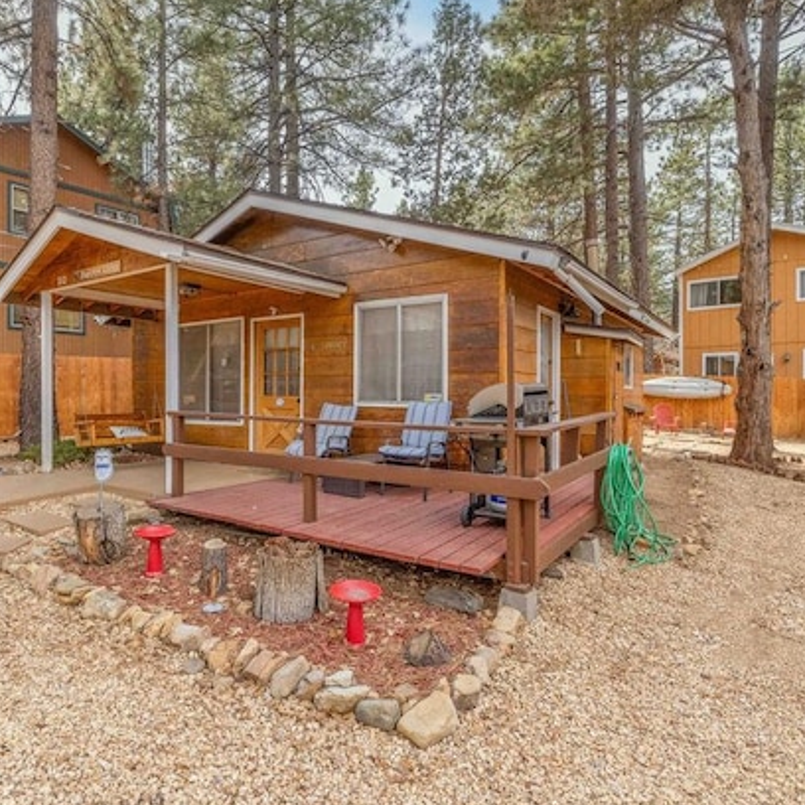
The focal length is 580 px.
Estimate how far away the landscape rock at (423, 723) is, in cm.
252.5
